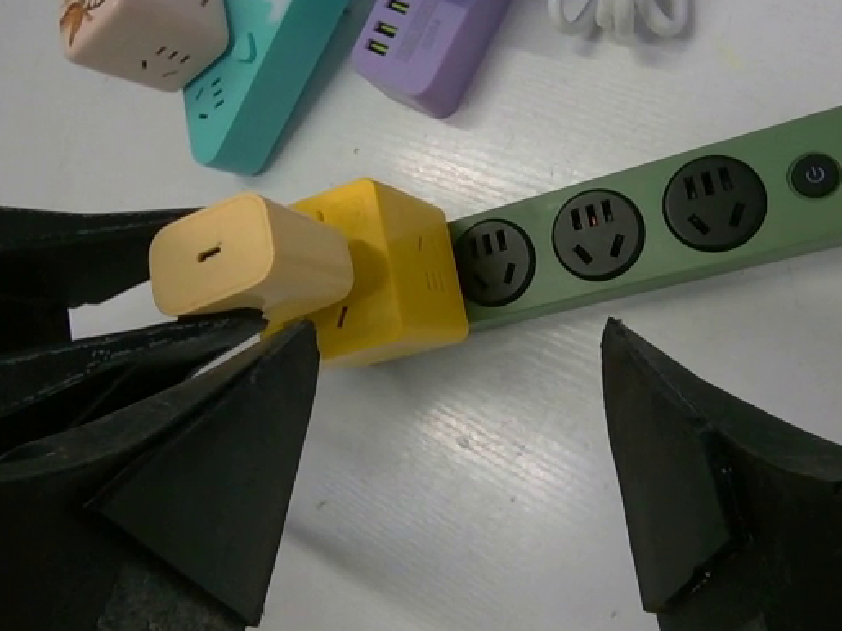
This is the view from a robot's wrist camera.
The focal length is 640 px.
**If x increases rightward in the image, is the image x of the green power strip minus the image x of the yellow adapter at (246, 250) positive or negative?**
positive

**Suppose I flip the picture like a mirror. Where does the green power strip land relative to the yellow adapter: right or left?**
left

